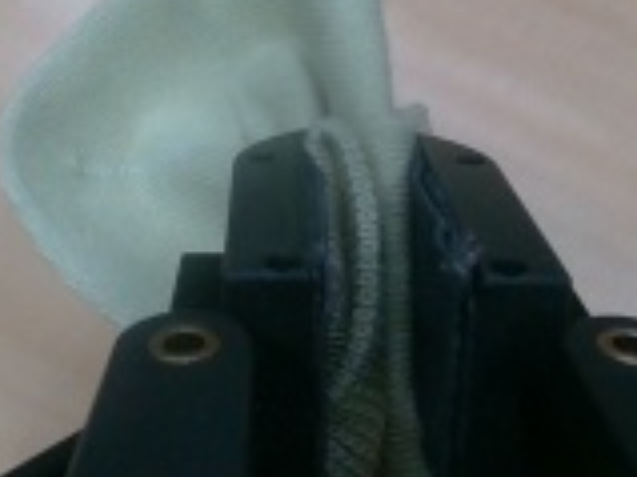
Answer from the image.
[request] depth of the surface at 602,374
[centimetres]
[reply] Around 7.1 centimetres.
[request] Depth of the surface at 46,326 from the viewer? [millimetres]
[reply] I'd estimate 175 millimetres.
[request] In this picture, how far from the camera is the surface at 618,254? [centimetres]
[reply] Approximately 18.7 centimetres.
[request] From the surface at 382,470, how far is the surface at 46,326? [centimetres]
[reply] 10.2 centimetres
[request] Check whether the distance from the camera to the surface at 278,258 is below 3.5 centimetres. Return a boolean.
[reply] False
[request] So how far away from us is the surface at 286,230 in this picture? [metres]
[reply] That's 0.084 metres.
